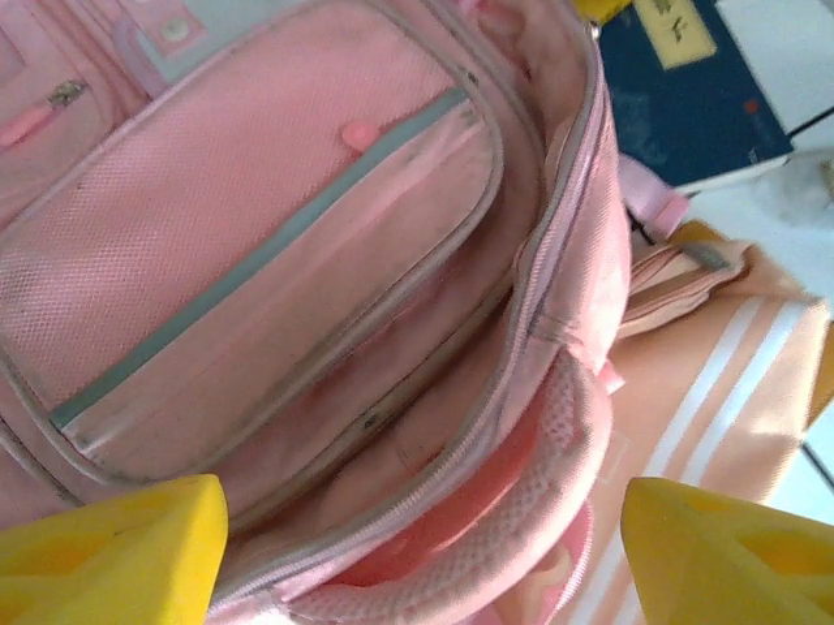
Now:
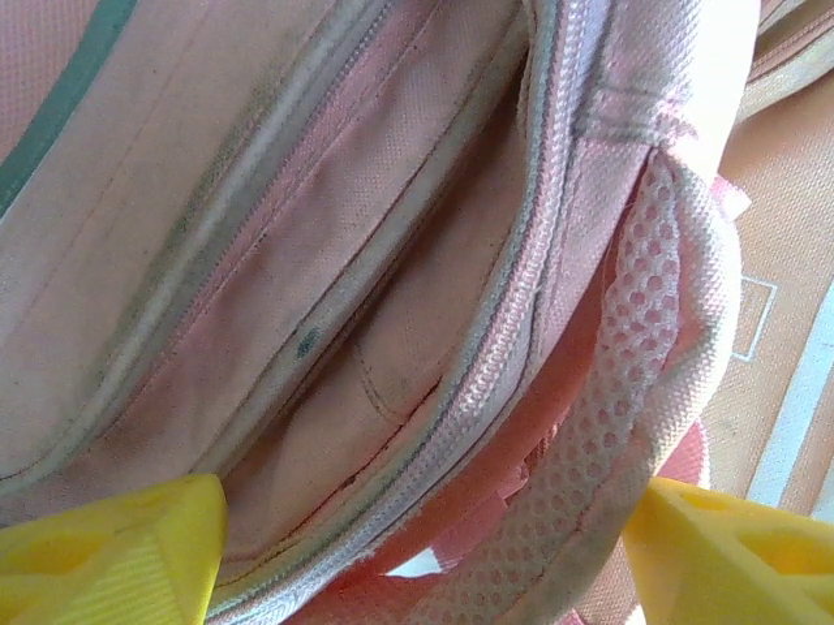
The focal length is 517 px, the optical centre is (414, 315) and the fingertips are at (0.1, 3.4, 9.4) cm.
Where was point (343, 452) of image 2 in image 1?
[375, 485]
